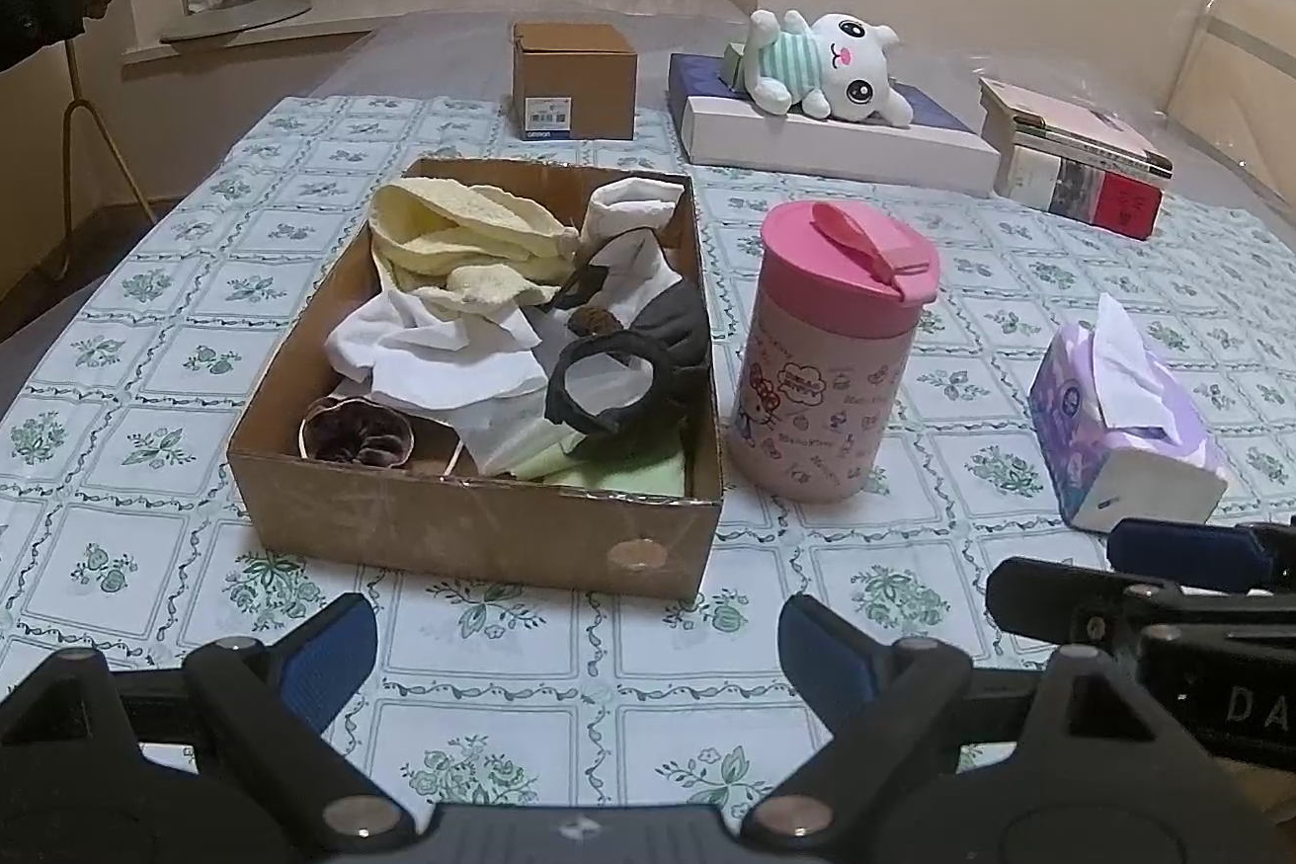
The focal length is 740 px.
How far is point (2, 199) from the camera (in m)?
1.172
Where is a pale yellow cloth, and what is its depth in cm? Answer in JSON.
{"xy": [460, 236], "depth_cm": 45.8}
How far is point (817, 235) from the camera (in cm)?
33.5
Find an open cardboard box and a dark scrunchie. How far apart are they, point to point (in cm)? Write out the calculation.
Open cardboard box: pixel (480, 512), depth ≈ 30.1 cm
Dark scrunchie: pixel (357, 433), depth ≈ 36.5 cm
Difference across the image ≈ 7.9 cm
Depth difference = 36.5 - 30.1 = 6.4 cm
Straight-line distance = √(difference across the image² + depth difference²) = √(7.9² + 6.4²) = 10.2 cm
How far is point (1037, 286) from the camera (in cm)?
57.7
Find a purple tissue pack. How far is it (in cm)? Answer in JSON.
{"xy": [1122, 414], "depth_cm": 33.5}
